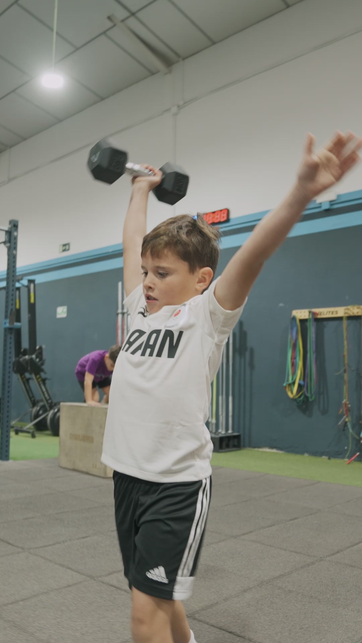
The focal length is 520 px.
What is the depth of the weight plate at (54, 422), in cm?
607.4
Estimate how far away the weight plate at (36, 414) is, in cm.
650.4
